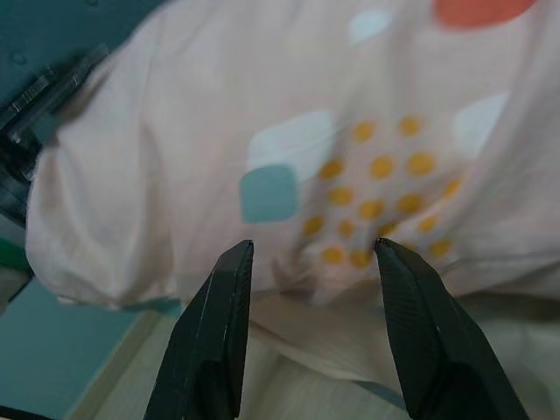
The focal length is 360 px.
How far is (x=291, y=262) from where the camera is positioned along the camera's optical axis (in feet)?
0.42

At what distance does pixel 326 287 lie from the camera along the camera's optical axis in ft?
0.43

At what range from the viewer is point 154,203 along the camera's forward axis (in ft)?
0.52

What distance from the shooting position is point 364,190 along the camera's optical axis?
111 millimetres

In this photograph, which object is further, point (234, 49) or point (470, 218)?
point (234, 49)

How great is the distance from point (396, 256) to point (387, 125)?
0.130 ft

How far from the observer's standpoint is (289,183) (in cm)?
11.7

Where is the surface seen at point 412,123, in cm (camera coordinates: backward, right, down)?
(-10.4, 3.9, -2.4)

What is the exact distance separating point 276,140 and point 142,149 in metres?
0.07

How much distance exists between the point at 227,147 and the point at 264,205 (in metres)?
0.03

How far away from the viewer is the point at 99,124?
0.580ft

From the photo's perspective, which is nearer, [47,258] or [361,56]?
[361,56]

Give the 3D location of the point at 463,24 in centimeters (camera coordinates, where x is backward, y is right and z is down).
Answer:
(-10.1, 5.3, -5.2)

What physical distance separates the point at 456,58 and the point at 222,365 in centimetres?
10.3

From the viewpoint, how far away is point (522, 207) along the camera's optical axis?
0.10 metres

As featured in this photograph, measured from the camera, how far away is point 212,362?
2.63 inches

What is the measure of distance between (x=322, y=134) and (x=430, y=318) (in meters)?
0.06

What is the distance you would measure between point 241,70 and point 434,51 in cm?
6.9

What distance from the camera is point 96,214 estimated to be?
6.88 inches

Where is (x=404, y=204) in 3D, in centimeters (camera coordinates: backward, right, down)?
(-10.7, 3.8, 0.0)
